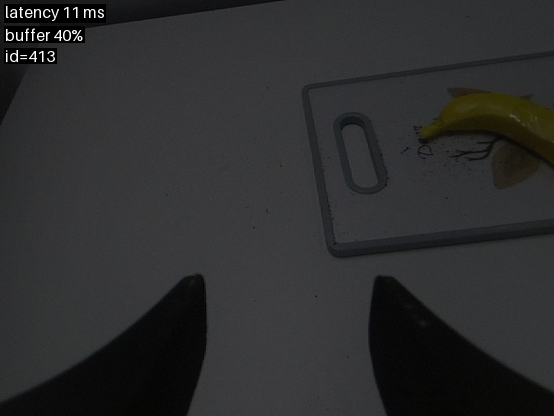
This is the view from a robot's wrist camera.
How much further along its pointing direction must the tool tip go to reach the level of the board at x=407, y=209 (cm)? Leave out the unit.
25.6
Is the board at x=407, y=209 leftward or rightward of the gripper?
right
